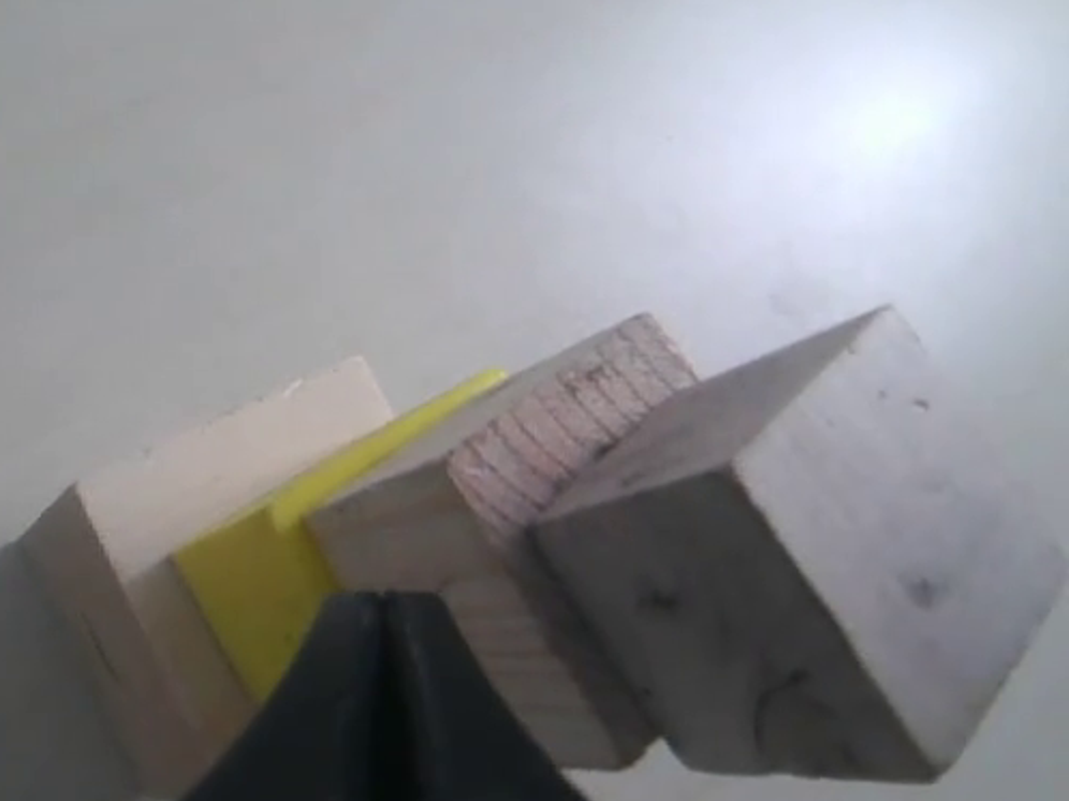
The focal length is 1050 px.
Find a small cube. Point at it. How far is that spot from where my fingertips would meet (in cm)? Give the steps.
Where the fingertips would meet: pixel (395, 671), depth: about 12.0 cm
Small cube: pixel (810, 568), depth: about 11.0 cm
Ahead = object depth - fingertip depth = 11.0 - 12.0 = -1.0 cm
Right of the fingertips: about 4.3 cm
Down from the fingertips: about -1.3 cm
Total distance = sqrt(ahead^2 + right^2 + down^2) = sqrt((-1.0)^2 + 4.3^2 + (-1.3)^2) = 4.6 cm
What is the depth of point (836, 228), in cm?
48.9
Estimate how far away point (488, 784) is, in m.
0.08
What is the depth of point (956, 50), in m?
0.57
